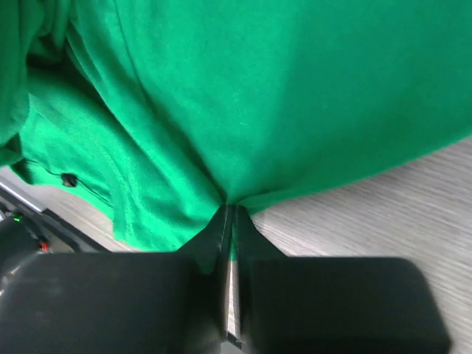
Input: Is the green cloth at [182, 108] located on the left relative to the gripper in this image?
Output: yes
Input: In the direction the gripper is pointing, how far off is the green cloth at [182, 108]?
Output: The green cloth at [182, 108] is 2.7 cm ahead.
